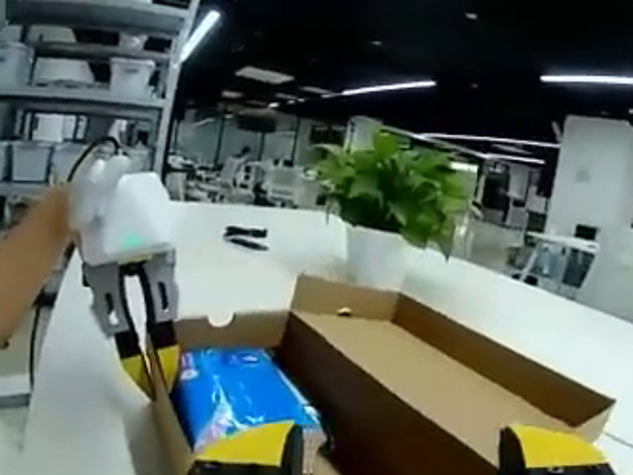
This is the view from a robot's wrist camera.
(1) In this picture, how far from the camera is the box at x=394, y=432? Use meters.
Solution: Maybe 0.265 meters.
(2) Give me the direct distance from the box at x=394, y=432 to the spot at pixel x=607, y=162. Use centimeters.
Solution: I get 545.5 centimeters.
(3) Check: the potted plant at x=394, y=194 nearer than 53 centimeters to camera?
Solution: no
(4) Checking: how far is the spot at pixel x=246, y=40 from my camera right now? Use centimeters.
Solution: 464.7 centimeters.
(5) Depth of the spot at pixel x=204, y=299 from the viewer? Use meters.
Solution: Around 0.668 meters.
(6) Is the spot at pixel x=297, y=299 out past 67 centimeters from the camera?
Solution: no
